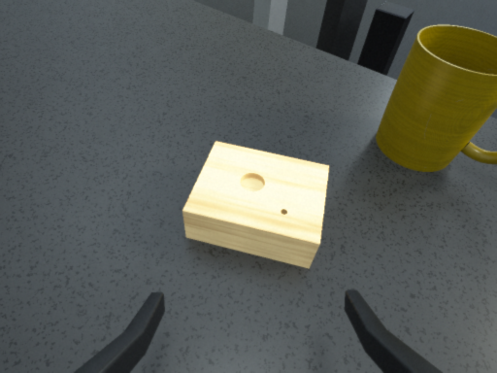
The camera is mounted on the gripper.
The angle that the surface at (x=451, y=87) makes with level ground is 90°.
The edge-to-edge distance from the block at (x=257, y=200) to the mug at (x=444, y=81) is 8 centimetres.
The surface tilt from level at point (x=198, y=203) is 0°.
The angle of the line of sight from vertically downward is 41°.
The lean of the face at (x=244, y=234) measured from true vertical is 0°.
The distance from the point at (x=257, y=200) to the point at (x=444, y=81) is 15 centimetres.
